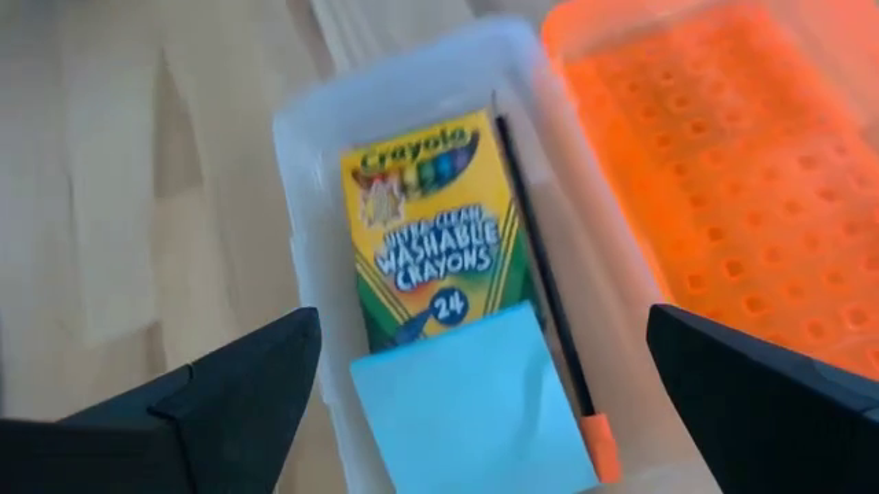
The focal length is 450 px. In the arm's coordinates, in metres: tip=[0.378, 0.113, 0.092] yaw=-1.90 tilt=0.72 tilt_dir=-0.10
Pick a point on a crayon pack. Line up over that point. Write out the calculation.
Crayon pack: at (433, 227)
Going straight down, the gripper lands at: (509, 352)
Gap right in the picture ≈ -0.029 m
Gap up in the picture ≈ 0.052 m
Picture right, in the arm's axes = (cos(yaw), sin(yaw)) = (cos(-1.90), sin(-1.90)) = (-0.323, -0.946)
Picture up, in the arm's axes = (-sin(yaw), cos(yaw)) = (0.946, -0.323)
Move = gap right * picture right + gap up * picture up = -0.029 * (-0.323, -0.946) + 0.052 * (0.946, -0.323) = (0.059, 0.011) m
New position = tip + move = (0.378, 0.113) + (0.059, 0.011) = (0.437, 0.124) m
Distance to move = sqrt(0.059^2 + 0.011^2) = 0.060 m
Lined up before the move (within 0.02 m)? 0.060 >= 0.02, so no
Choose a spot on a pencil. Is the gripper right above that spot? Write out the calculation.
Pencil: at (552, 294)
Going straight down, the gripper lands at: (509, 352)
Gap right in the picture ≈ 0.018 m
Gap up in the picture ≈ 0.027 m
Picture right, in the arm's axes = (cos(yaw), sin(yaw)) = (cos(-1.90), sin(-1.90)) = (-0.323, -0.946)
Picture up, in the arm's axes = (-sin(yaw), cos(yaw)) = (0.946, -0.323)
Move = gap right * picture right + gap up * picture up = 0.018 * (-0.323, -0.946) + 0.027 * (0.946, -0.323) = (0.020, -0.026) m
New position = tip + move = (0.378, 0.113) + (0.020, -0.026) = (0.398, 0.087) m
Distance to move = sqrt(0.020^2 + (-0.026)^2) = 0.033 m
Lined up (within 0.02 m)? 0.033 >= 0.02, so no
